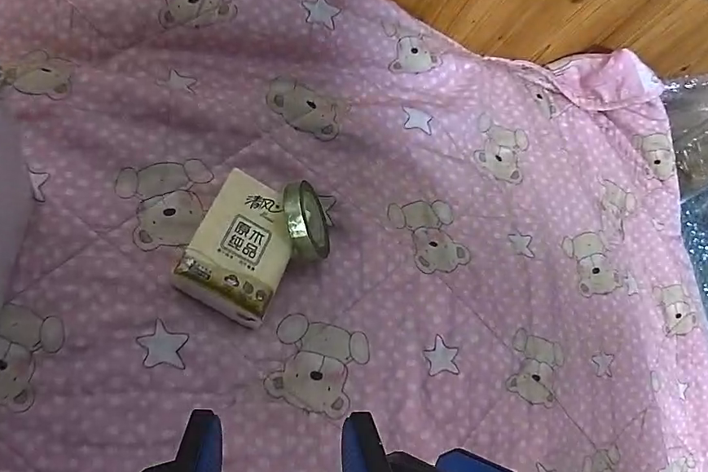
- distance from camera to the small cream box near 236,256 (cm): 26.8
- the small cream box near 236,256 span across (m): 0.052
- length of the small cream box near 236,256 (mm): 77
